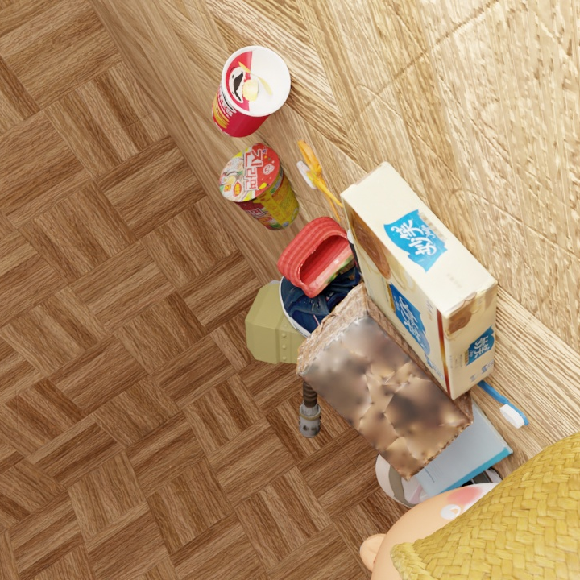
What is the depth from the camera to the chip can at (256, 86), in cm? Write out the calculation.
Opposite edges: (251, 45), (251, 134)
Actual size across the line of sight ≈ 10.2 cm
Size in the image = 134 − 45 = 89 px
Focal length ≈ 740 px
Depth = focal length × actual size / size in the image = 740 × 10.2 / 89 = 84.8 cm
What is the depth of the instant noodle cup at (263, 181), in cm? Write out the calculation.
Opposite edges: (226, 164), (297, 214)
Actual size across the line of sight ≈ 13.5 cm
Size in the image = √((297 − 226)² + (214 − 164)²) = 87 px
Depth = focal length × actual size / size in the image = 740 × 13.5 / 87 = 114.8 cm
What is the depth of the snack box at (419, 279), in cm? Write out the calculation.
Opposite edges: (347, 187), (492, 367)
Actual size across the line of sight ≈ 21.7 cm
Size in the image = √((492 − 347)² + (367 − 187)²) = 231 px
Depth = focal length × actual size / size in the image = 740 × 21.7 / 231 = 69.5 cm
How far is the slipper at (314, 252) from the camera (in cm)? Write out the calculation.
Opposite edges: (343, 228), (291, 283)
Actual size across the line of sight ≈ 10.3 cm
Size in the image = √((343 − 291)² + (283 − 228)²) = 76 px
Depth = focal length × actual size / size in the image = 740 × 10.3 / 76 = 100.3 cm
